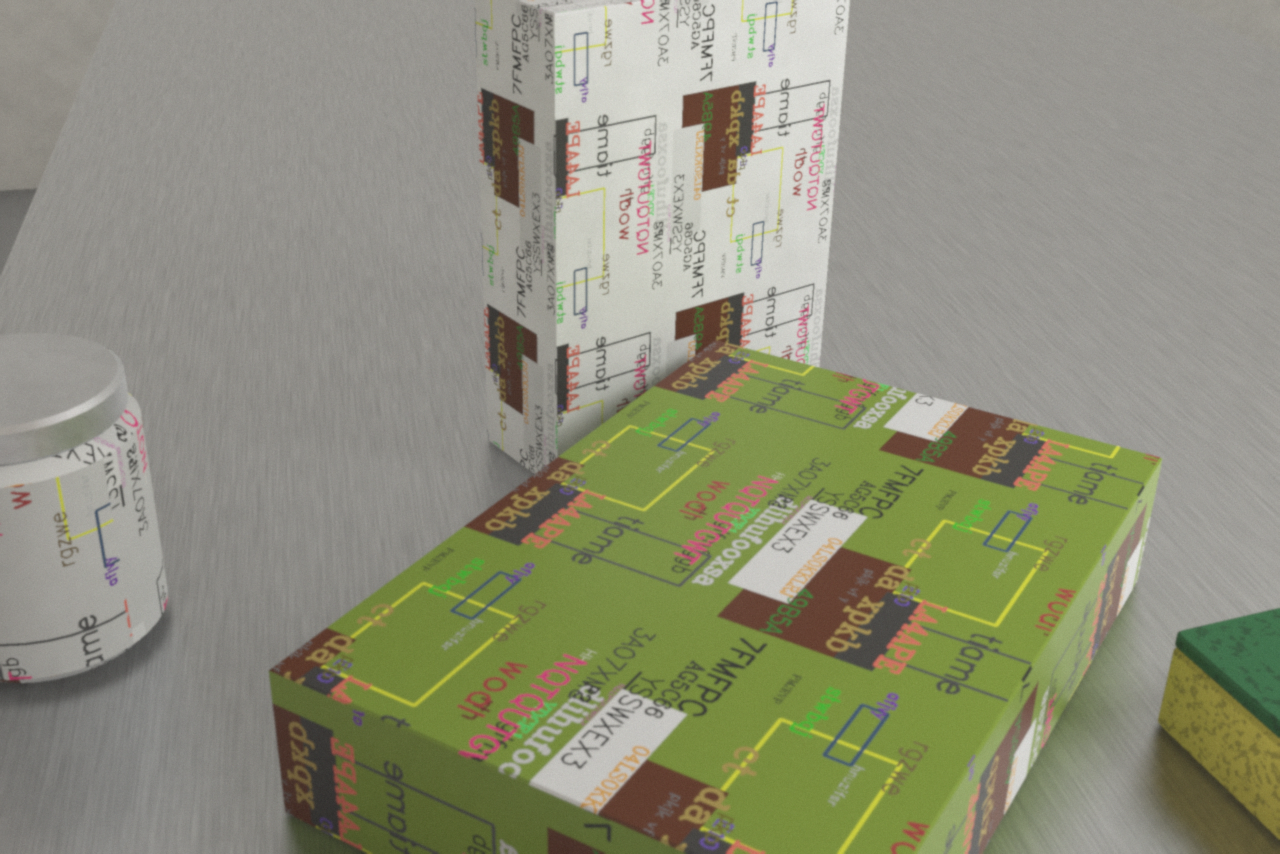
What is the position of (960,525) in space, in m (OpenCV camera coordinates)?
(0.117, 0.036, 0.558)

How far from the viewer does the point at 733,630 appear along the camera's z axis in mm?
498

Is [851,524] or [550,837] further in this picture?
[851,524]

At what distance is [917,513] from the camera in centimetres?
56.5

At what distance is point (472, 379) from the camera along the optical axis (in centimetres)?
78.9

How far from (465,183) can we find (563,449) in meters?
0.423

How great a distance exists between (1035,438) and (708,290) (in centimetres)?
16.5

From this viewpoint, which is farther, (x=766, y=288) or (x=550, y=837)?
(x=766, y=288)

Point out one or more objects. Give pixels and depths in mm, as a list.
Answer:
- box (728, 632): 497 mm

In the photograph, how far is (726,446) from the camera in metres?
0.607

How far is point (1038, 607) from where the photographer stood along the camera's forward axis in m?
0.513

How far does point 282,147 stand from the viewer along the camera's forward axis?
1.117 metres

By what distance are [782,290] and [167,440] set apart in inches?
11.79

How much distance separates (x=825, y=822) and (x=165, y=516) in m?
0.362

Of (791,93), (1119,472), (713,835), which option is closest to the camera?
(713,835)

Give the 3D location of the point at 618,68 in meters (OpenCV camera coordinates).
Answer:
(-0.009, -0.144, 0.618)

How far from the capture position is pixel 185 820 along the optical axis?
0.500 meters

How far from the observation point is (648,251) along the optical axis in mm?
666
